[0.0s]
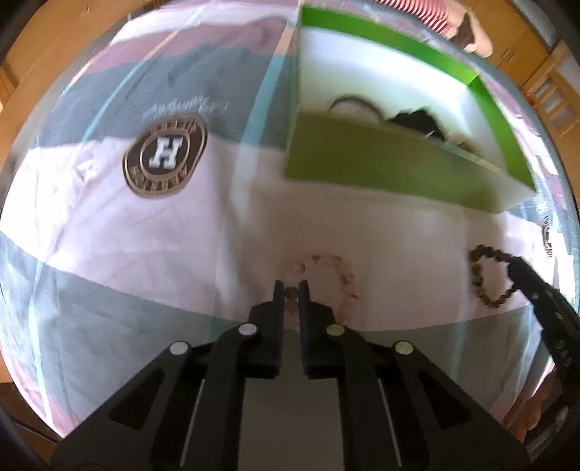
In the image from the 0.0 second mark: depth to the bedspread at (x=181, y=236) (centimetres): 14.1
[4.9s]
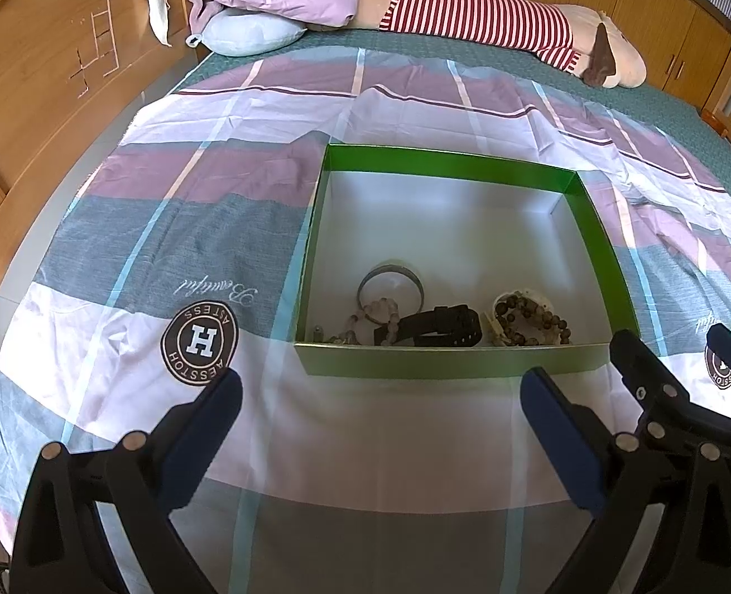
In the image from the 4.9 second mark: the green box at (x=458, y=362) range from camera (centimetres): 23.4
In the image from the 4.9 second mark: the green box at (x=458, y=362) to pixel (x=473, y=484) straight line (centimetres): 10.4
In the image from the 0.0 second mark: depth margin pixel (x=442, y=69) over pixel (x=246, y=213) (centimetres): 4.4
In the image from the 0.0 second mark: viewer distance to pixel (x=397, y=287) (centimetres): 15.0
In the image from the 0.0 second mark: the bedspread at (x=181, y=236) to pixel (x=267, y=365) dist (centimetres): 10.9
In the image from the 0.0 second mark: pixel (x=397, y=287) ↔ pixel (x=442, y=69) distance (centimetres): 30.6
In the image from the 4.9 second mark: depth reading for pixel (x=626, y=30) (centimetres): 66.1
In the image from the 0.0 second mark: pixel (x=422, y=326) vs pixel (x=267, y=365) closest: pixel (x=267, y=365)
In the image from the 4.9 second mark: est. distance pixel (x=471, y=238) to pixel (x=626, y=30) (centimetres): 123.4
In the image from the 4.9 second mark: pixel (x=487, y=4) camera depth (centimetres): 61.9
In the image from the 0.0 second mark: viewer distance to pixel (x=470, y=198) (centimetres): 16.3
